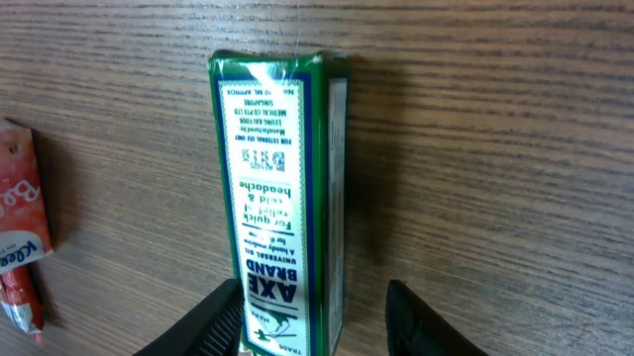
If the camera photo were rotated 360 degrees, which side of the green packet at (278, 95) would the red packet at (25, 238) appear on: left or right?
=> left
So that the arms' paths don't cross, which object should the right-hand arm in the image handle, the green packet at (278, 95) or the red packet at (25, 238)?
=> the green packet
Suppose someone stood far beyond both objects, looking straight back toward the camera. Which would be farther from them, the green packet at (278, 95) or the red packet at (25, 238)?
=> the green packet
If the true camera distance of the red packet at (25, 238) were mistakenly recorded as the distance of the green packet at (278, 95), would the recorded value for the green packet at (278, 95) be too high or too low?
=> too high
